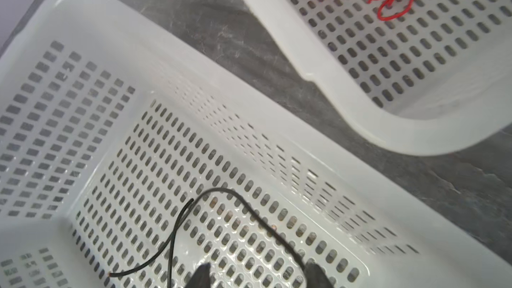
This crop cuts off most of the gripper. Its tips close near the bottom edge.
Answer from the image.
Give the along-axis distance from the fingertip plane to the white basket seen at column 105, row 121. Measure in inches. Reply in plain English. Along where the gripper points, the separation between its tips and the white basket seen at column 105, row 121 is 6.9 in.
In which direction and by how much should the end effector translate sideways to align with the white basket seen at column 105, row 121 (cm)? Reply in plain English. The TCP must translate sideways to align with the white basket seen at column 105, row 121, by 15.9 cm to the left.
